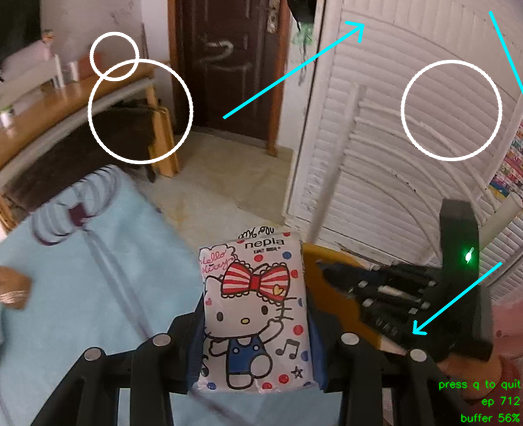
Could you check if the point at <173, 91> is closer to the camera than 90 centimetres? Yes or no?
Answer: No
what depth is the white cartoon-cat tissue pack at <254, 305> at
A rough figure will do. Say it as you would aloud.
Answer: Ten centimetres
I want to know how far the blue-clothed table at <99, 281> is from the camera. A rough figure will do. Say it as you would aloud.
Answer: Seventeen centimetres
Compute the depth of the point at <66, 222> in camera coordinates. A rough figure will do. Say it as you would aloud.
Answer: Twenty-one centimetres
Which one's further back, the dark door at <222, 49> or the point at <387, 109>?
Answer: The dark door at <222, 49>
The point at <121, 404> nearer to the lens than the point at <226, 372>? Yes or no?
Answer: No
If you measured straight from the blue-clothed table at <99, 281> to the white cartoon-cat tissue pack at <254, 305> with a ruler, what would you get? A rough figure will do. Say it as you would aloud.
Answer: Sixteen centimetres
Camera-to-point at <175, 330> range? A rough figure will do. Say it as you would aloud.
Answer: Eight centimetres
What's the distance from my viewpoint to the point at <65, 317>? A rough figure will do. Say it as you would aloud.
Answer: Fourteen centimetres
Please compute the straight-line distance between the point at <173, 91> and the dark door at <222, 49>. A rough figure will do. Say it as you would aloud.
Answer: Fifty-four centimetres
